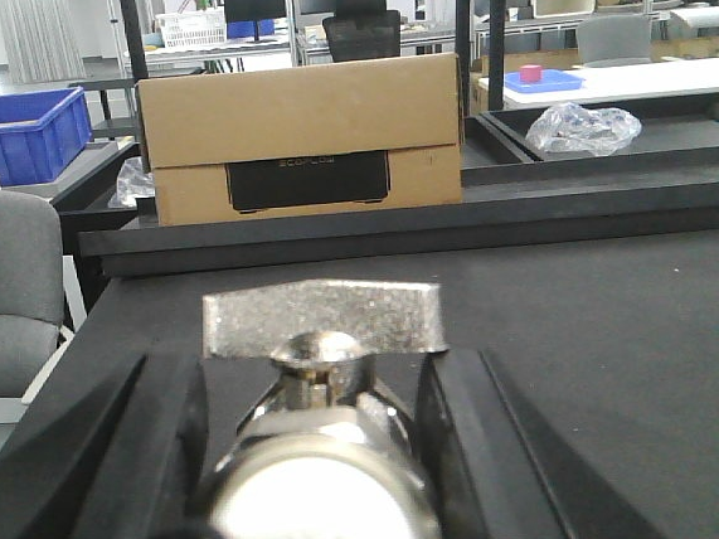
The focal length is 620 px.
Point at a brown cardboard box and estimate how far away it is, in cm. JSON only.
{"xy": [302, 135], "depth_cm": 89.1}
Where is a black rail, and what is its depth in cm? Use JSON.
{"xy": [417, 221], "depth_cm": 91.1}
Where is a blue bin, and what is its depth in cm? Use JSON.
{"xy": [8, 140], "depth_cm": 143.2}
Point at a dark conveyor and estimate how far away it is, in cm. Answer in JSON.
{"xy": [592, 317], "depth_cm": 73.8}
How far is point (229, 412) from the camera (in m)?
0.635
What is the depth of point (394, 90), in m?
0.875
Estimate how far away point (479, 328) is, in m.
0.737
